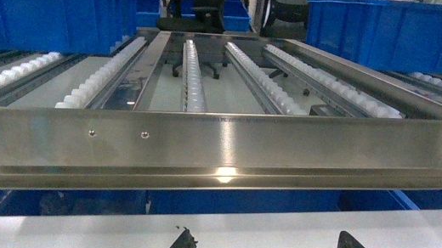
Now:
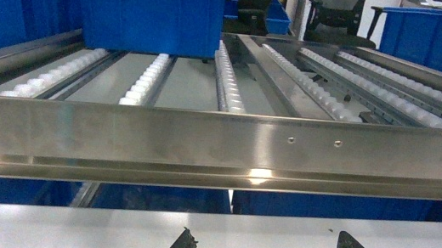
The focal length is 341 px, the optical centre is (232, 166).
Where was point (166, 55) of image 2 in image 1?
[56, 54]
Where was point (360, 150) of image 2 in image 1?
[171, 141]
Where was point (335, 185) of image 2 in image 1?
[156, 179]
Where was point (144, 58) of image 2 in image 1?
[32, 57]
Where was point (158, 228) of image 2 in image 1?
out of view
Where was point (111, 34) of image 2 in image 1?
out of view
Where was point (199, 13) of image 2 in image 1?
[85, 8]
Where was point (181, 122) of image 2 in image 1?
out of view
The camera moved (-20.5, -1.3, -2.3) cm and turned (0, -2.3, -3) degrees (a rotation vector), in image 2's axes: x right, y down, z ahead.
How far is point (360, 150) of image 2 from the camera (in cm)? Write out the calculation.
In image 1: (171, 141)
Lens distortion: small
Corrected for the turn = (171, 141) rotated by (0, 2.3, 3) degrees = (186, 138)
Disparity in x = 186 - 360 = -174 px
Pixels from centre = 186 - 232 = -46 px
Depth = (focal length * move right - pixels from centre * move ahead) / disparity = (341 * (-20.5) - (-46) * (-2.3)) / (-174) = (-6990.5 - 105.8) / (-174) = -7096.3 / (-174) = 40.8 cm
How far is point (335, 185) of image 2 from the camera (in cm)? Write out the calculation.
In image 1: (156, 179)
Lens distortion: small
Corrected for the turn = (156, 179) rotated by (0, 2.3, 3) degrees = (170, 175)
Disparity in x = 170 - 335 = -165 px
Pixels from centre = 170 - 232 = -62 px
Depth = (focal length * move right - pixels from centre * move ahead) / disparity = (341 * (-20.5) - (-62) * (-2.3)) / (-165) = (-6990.5 - 142.6) / (-165) = -7133.1 / (-165) = 43.2 cm
